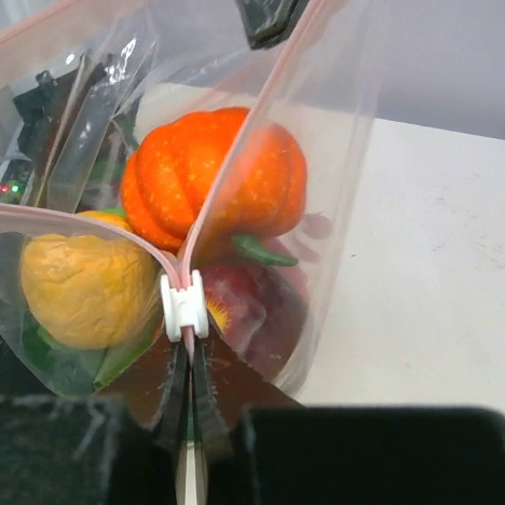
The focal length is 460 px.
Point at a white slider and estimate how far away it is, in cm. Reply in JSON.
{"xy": [185, 308], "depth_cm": 11.8}
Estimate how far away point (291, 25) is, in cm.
16.7
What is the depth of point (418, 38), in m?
0.701
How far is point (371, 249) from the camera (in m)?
0.543
